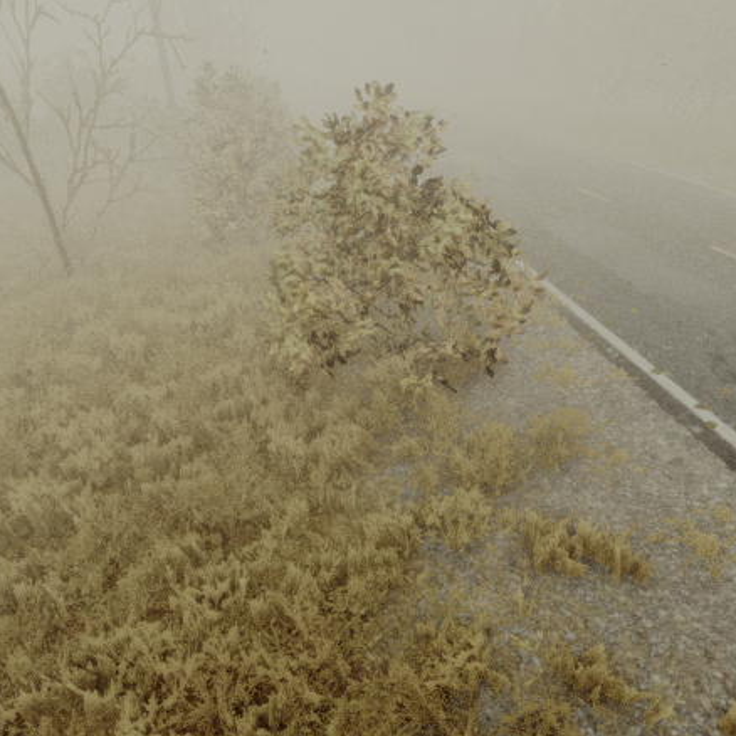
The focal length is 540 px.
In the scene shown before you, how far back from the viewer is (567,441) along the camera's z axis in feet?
18.3

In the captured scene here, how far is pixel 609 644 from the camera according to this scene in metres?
3.98

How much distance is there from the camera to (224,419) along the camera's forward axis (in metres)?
6.48

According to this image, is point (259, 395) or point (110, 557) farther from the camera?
point (259, 395)

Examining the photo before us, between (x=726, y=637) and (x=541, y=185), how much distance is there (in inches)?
525

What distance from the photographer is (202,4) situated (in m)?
28.6

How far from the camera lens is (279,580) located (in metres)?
4.62

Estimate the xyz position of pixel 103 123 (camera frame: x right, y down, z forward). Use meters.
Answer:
(-10.82, -9.90, 21.63)

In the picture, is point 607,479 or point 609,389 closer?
point 607,479

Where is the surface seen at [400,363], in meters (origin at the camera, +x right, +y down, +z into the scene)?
(0.37, -0.04, 6.41)

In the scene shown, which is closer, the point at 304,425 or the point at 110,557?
the point at 110,557

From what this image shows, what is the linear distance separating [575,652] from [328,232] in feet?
18.1

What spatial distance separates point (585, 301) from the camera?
8.81 metres

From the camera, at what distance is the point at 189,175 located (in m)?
14.1

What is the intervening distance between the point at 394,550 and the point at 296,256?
3.34 meters

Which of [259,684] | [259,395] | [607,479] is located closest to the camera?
[259,684]

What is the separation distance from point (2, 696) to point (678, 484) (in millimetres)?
5992

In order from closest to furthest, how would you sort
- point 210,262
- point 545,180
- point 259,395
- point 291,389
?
point 259,395, point 291,389, point 210,262, point 545,180

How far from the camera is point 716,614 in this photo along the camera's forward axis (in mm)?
4212

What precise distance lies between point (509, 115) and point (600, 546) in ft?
98.8
